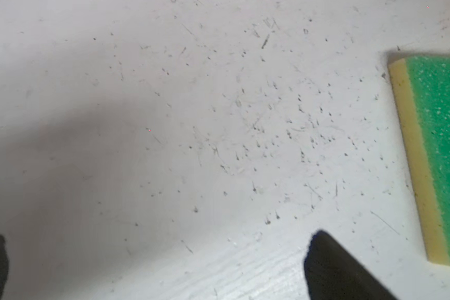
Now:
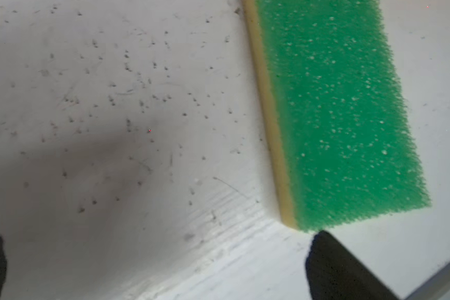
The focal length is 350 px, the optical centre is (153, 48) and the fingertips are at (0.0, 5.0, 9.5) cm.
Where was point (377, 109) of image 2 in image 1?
out of view
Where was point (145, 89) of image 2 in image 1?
[314, 129]
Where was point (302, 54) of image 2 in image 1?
out of view
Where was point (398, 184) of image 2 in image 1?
out of view
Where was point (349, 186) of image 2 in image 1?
out of view
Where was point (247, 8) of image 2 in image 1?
[395, 74]
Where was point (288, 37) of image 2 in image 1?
[438, 102]
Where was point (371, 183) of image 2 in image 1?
out of view
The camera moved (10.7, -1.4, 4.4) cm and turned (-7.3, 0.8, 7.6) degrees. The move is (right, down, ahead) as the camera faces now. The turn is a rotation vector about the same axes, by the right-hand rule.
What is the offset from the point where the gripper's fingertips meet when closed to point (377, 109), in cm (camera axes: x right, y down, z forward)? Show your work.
Match in image 1: out of view, so can't triangulate
Estimated depth ≈ 17.4 cm
Right of the camera ≈ 11.1 cm
Down from the camera ≈ 2.8 cm
From the fingertips = (right, down, depth) − fingertips = (11.1, 2.8, 17.4) − (0.0, 5.0, 9.5) = (11.1, -2.2, 7.9) cm
Between the fingers? no
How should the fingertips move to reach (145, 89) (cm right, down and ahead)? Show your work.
Match in image 1: (314, 129)
Lens distortion: small
Without the rotation = (314, 129) rotated by (7.3, -0.8, -7.6) degrees = (312, 62)
Disparity in x = 312 − 145 = 167 px
Pixels from centre = 312 − 153 = 159 px
Depth = (focal length × move right − pixels from centre × move ahead) / disparity = (350 × 10.7 − 159 × 4.4) / 167 = (3745 − 699.6) / 167 = 3045.4 / 167 = 18.2 cm
Right of the camera = (x − centre x) × depth / focal length = (145 − 153) × 18.2 / 350 = -0.4 cm
Down from the camera = (y − centre y) × depth / focal length = (89 − 48) × 18.2 / 350 = 2.1 cm
From the fingertips = (right, down, depth) − fingertips = (-0.4, 2.1, 18.2) − (0.0, 5.0, 9.5) = (-0.4, -2.9, 8.7) cm
Between the fingers? no
